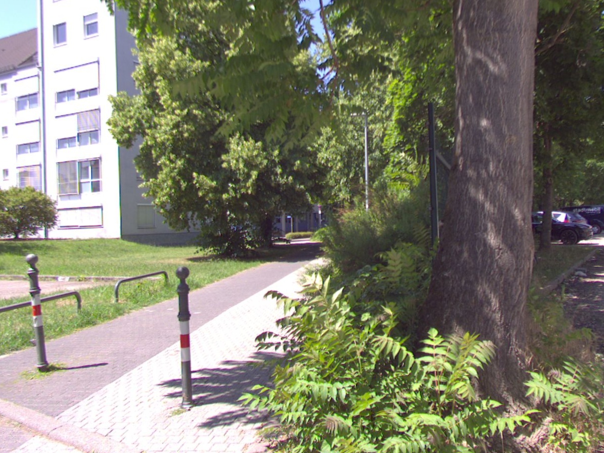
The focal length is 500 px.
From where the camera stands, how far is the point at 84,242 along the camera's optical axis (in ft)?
96.7

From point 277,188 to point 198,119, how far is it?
3705 mm

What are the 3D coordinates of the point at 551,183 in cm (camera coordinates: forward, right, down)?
(1536, 792, -133)

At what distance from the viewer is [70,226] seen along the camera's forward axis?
34.3 m

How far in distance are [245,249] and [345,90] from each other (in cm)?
1678

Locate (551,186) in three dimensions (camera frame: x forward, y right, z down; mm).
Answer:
(15419, 7934, -1229)

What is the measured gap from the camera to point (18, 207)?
96.5 ft

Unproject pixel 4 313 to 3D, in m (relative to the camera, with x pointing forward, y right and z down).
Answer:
(7.77, -4.42, 1.26)

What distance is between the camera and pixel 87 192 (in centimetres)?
3379

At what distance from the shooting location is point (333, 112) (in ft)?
12.5

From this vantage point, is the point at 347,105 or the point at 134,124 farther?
the point at 134,124

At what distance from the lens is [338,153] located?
17.8 meters

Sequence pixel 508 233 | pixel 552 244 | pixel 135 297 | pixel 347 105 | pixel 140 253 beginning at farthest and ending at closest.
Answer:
pixel 140 253
pixel 552 244
pixel 135 297
pixel 347 105
pixel 508 233

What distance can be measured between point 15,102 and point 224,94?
39.3 meters

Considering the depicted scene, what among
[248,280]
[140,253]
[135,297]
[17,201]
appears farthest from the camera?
[17,201]

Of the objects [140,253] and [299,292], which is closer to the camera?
[299,292]

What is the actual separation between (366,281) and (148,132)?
15771 mm

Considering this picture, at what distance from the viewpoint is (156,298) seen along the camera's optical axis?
9.48 metres

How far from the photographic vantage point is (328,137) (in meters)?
19.0

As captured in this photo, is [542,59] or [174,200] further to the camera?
[174,200]

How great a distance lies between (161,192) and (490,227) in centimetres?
1659

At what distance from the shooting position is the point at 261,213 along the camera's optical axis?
18.4m

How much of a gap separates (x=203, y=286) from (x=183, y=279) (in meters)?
1.15
